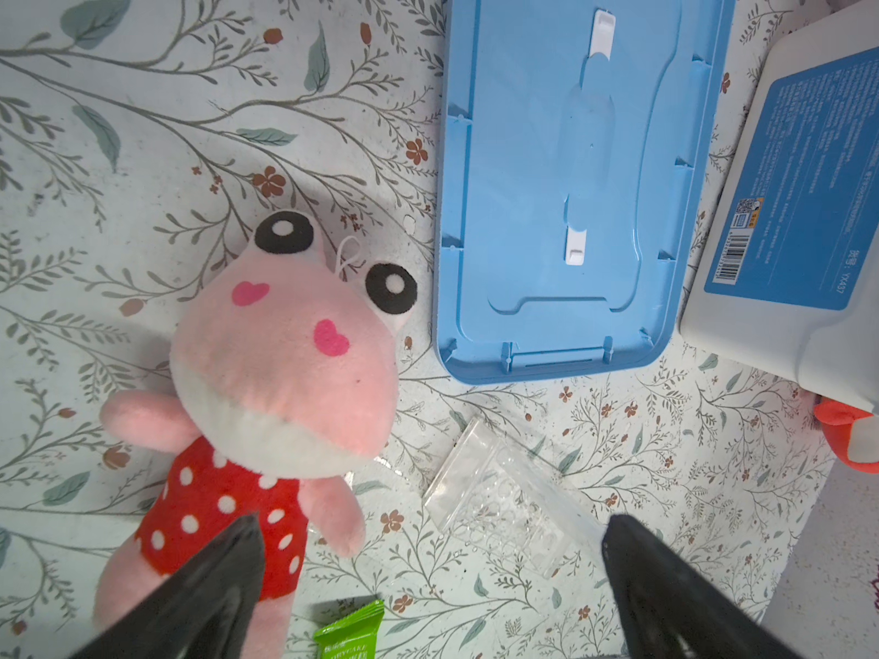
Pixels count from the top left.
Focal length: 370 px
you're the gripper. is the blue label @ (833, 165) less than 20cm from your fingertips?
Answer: no
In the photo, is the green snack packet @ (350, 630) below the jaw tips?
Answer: yes
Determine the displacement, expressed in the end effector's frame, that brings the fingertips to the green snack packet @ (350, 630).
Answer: left 6.4cm; down 22.7cm; forward 9.1cm
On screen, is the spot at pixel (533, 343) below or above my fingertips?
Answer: above
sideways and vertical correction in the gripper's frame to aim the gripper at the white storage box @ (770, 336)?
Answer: right 26.6cm; down 4.9cm
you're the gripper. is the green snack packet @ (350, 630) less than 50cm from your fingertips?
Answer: yes
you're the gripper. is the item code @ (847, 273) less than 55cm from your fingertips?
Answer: yes
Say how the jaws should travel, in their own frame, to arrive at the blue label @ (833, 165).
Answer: right 30.2cm; up 6.5cm; forward 23.4cm
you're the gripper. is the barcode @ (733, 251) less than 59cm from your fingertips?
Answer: yes
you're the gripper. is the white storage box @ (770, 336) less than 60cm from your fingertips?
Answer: yes
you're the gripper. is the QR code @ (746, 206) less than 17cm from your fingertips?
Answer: no
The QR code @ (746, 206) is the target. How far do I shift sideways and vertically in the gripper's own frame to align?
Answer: right 27.9cm; up 3.1cm
